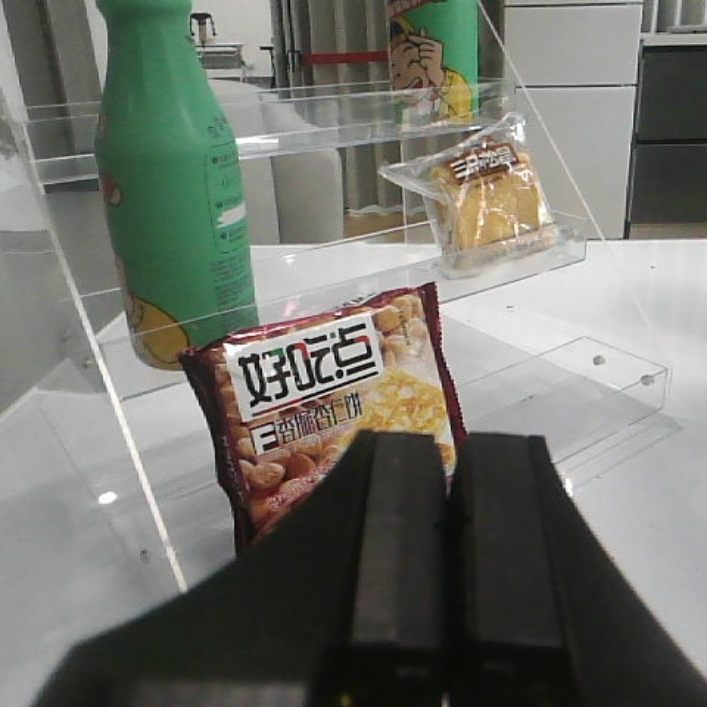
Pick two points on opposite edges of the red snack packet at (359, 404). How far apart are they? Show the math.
Real span: about 13.5 cm
Opposite edges: (215, 447), (449, 378)
Span in the image = sqrt((449 - 215)^2 + (447 - 378)^2) = 244 px
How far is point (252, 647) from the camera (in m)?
0.066
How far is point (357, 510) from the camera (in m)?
0.092
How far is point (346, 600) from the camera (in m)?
0.076
